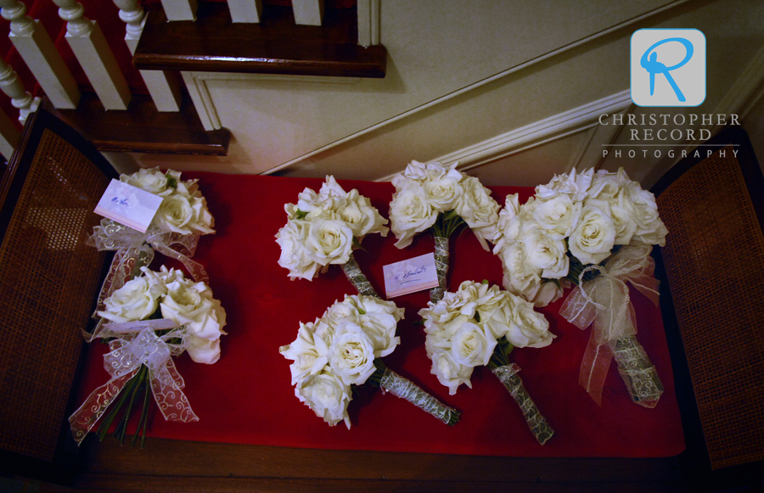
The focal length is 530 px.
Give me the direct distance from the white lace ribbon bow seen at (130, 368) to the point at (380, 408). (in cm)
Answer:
41.7
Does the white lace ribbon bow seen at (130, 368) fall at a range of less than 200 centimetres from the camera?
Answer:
Yes
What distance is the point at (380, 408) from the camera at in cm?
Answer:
90.2
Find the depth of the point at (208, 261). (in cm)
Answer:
103.6
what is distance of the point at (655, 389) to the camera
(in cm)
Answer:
89.1
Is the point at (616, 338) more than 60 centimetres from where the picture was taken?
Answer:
Yes
